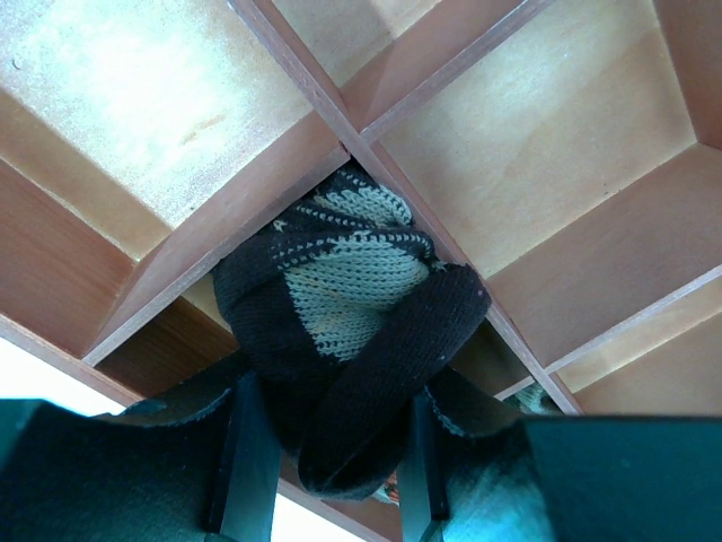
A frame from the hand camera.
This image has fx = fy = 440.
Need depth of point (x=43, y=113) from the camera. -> ~11.8 cm
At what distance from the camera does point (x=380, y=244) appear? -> ~9.0 cm
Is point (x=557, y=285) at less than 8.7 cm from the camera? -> no
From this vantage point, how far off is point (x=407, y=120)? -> ~12.8 cm
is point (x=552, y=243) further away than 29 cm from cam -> no
